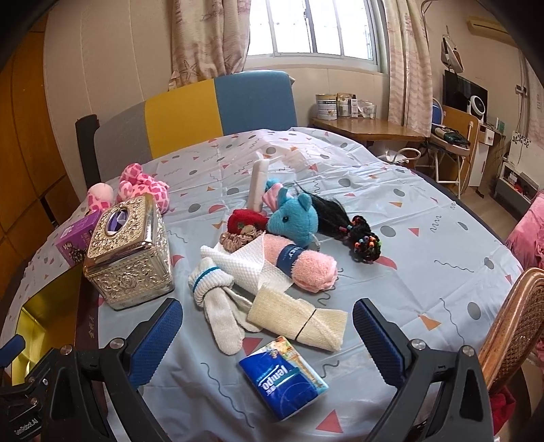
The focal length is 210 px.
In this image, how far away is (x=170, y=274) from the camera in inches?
10.80

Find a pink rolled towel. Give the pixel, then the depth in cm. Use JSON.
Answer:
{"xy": [306, 263], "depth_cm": 25.3}

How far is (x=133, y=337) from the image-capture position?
66 millimetres

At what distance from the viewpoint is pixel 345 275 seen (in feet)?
0.90

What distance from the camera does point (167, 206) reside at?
1.455 ft

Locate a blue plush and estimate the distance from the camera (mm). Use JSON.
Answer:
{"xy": [292, 217], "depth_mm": 290}

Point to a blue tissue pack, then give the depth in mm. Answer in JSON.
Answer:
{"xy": [284, 377], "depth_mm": 155}

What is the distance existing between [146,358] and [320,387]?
0.494ft

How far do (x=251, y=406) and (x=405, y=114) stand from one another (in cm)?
169.8

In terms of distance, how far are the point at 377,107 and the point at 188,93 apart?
130.8cm

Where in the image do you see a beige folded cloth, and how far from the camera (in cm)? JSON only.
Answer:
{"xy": [299, 318], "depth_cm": 20.9}

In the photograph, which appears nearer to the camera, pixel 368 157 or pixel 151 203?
pixel 151 203

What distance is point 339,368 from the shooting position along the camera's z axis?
17.5cm

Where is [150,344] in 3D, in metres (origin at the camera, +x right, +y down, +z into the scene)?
(-0.049, 0.045, 0.069)

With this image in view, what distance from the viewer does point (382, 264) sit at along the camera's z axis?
27.8 cm

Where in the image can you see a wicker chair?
(510, 326)

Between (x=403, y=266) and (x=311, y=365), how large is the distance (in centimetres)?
20.0

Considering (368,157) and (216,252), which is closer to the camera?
(216,252)

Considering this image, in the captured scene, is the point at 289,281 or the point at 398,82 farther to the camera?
the point at 398,82

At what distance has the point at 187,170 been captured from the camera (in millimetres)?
664

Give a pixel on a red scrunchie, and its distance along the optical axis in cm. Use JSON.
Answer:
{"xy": [244, 219], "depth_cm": 34.7}

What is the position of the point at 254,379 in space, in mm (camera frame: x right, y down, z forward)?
(-12, 130, 158)

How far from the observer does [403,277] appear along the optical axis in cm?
25.0
